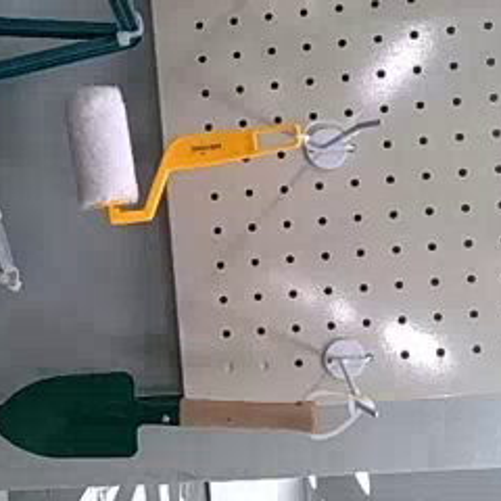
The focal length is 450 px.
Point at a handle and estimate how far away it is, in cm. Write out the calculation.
Location: (203, 412)
Endpoints: (180, 415), (316, 417)
Size in pixels = sqrt((316 - 180)^2 + (417 - 415)^2) = 136 px
Physical size ≈ 8.8 cm
Depth = focal length * physical size / size in pixels = 450 * 8.8 / 136 = 29.1 cm
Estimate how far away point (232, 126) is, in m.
0.38
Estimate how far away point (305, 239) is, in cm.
37.5
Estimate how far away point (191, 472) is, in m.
0.41
